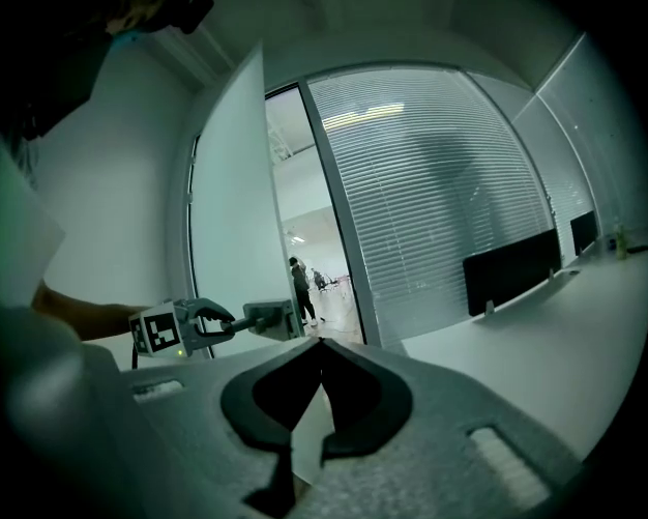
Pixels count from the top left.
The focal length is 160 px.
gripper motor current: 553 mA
Depth-wise, the blinds at (435, 191) or the point at (282, 198): which comes first? blinds at (435, 191)
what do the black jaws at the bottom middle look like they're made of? black plastic or rubber
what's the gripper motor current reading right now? the gripper motor current is 553 mA.
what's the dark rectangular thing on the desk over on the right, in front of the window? a monitor
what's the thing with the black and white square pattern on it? a hand-held gripper
